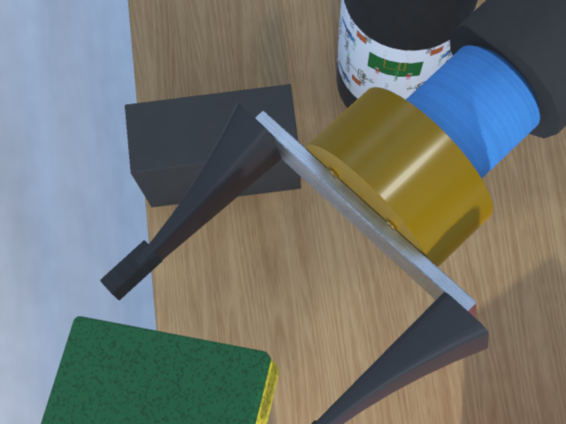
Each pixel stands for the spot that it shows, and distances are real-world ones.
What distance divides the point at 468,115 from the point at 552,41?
0.045 m

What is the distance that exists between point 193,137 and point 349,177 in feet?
0.986

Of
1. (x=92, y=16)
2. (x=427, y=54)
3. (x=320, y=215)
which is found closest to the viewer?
(x=427, y=54)

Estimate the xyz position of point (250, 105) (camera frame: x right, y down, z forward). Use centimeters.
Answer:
(-2.2, -7.4, 69.4)

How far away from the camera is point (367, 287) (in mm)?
757

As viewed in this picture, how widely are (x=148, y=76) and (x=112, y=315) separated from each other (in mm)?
341

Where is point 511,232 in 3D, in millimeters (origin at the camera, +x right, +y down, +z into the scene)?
(175, 16, 765)

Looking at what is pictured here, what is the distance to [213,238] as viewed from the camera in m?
0.769

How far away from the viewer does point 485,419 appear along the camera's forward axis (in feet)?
2.398

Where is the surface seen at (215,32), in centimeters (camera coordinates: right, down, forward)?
(-5.5, -14.6, 81.2)

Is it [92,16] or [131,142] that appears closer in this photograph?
[131,142]

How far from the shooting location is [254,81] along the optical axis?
31.51 inches

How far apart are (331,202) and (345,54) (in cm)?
29.2

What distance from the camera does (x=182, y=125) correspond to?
691 millimetres

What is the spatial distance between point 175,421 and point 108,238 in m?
0.712

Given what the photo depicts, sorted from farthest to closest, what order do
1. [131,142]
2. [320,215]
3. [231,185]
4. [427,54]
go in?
[320,215] > [131,142] > [427,54] > [231,185]

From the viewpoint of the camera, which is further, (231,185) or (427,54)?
(427,54)

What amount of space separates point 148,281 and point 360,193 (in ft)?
3.199

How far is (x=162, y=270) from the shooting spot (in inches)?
30.09

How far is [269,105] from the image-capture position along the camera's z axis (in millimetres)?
693

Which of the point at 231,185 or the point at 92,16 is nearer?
the point at 231,185

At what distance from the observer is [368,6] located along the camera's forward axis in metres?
0.603

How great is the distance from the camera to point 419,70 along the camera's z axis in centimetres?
67.1
